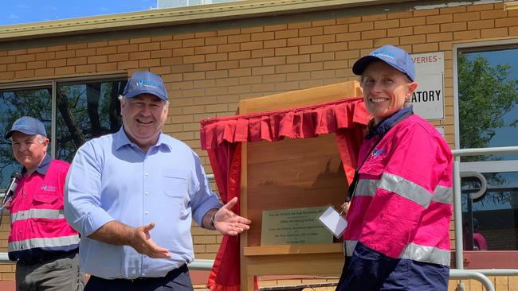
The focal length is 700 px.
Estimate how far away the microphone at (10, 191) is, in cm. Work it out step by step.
Opposite edges: (16, 172), (2, 209)
Real size parallel to the image plane ≈ 31.2 cm
Size in pixels = √((16 - 2)² + (209 - 172)²) = 40 px
Distance from the camera = focal length × real size / size in pixels = 700 × 31.2 / 40 = 546.0 cm
